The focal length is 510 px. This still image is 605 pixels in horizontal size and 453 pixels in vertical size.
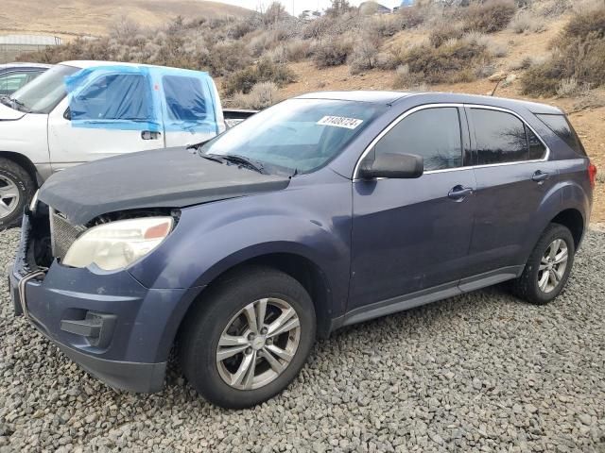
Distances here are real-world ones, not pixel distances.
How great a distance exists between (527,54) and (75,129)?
1528 cm

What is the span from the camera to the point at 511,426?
113 inches

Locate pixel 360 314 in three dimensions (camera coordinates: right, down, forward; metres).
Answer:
(0.37, 0.56, 3.26)

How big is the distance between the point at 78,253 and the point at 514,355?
115 inches

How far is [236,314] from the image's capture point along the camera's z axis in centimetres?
267

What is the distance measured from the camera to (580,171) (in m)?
4.48

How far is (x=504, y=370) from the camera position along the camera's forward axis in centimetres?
343

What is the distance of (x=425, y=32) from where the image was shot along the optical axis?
21.5 m

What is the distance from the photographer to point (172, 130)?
656 centimetres

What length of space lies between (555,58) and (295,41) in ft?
45.4

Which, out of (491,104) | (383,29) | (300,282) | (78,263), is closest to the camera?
(78,263)

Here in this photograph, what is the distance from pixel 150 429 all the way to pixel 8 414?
2.48ft

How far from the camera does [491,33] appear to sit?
20.1 metres

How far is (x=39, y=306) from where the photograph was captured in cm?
262

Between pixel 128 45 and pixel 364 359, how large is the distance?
30.9 m

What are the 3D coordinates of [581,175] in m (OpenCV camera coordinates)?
(2.44, -0.45, 4.49)

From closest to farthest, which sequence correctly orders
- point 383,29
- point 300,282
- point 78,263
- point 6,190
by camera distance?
point 78,263 < point 300,282 < point 6,190 < point 383,29

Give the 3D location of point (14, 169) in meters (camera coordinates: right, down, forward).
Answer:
(-3.10, -0.62, 5.55)

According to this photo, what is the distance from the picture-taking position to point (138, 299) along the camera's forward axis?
94.3 inches

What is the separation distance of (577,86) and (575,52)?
1.61 m

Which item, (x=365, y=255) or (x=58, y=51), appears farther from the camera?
(x=58, y=51)

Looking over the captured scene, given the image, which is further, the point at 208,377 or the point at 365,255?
the point at 365,255

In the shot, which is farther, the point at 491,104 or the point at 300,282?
the point at 491,104
